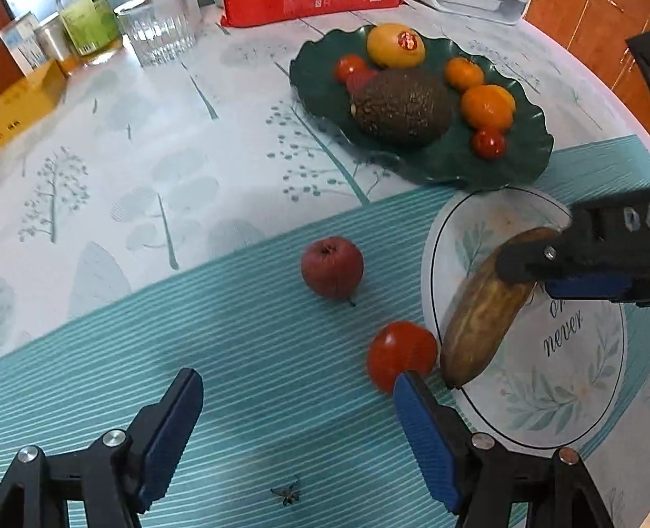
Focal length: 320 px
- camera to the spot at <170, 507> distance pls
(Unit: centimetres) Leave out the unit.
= 12.3
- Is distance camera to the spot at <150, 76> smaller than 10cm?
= No
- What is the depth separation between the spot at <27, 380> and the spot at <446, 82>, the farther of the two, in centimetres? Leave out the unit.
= 13.4
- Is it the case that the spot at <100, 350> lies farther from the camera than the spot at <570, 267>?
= Yes
